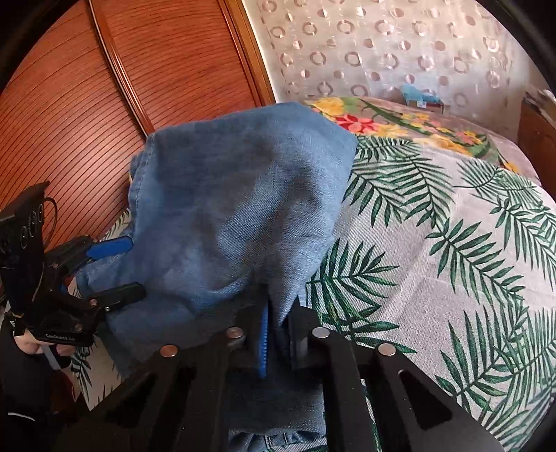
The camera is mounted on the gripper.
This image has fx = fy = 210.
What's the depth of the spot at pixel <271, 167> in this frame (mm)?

136

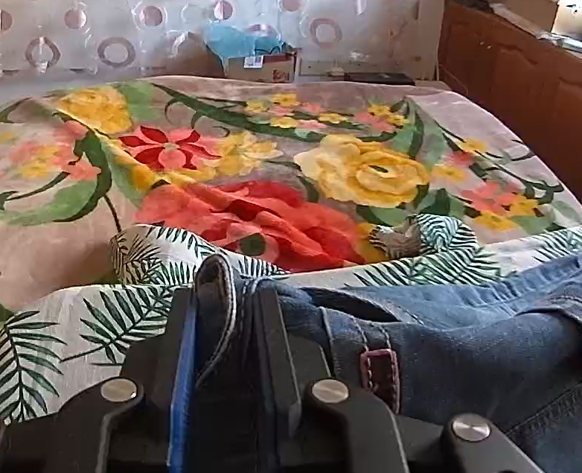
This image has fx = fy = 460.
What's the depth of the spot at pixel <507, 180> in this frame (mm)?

1038

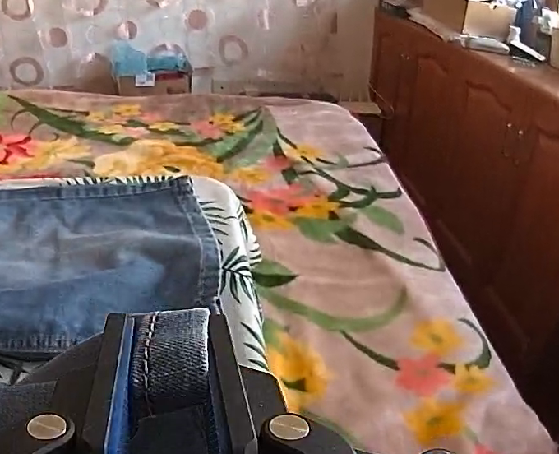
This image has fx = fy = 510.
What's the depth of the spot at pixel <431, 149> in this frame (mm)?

1738

